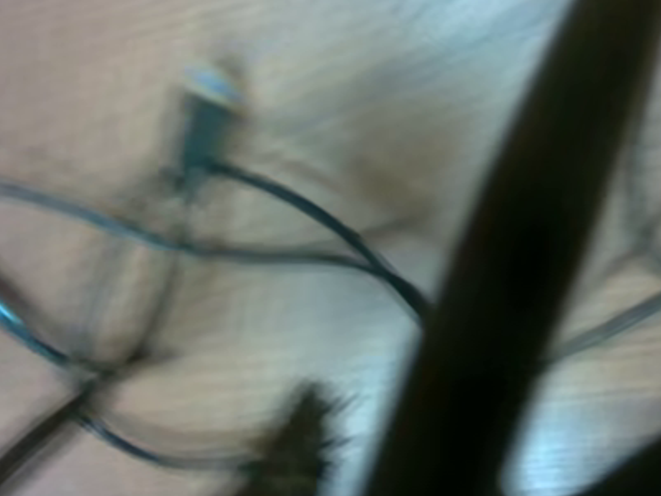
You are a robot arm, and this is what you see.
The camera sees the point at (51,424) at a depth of 26.0 centimeters.
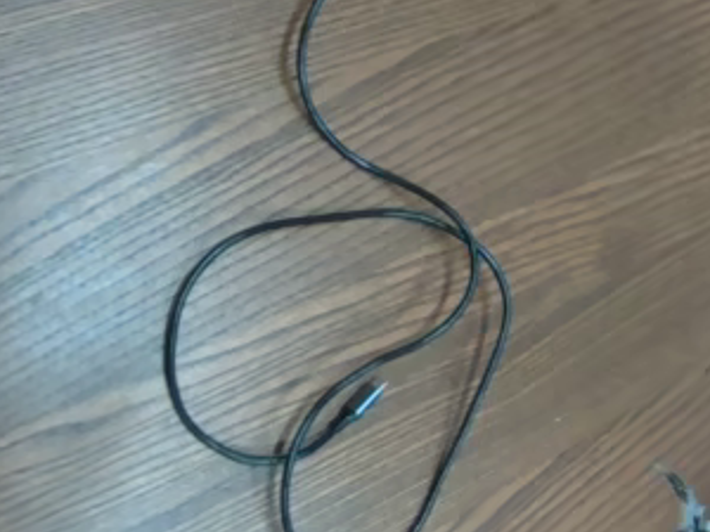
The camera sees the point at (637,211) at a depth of 56.5 centimeters.
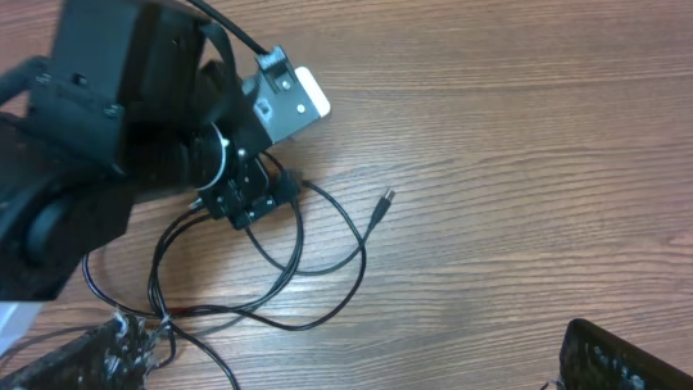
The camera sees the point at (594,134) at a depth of 49.9 centimeters.
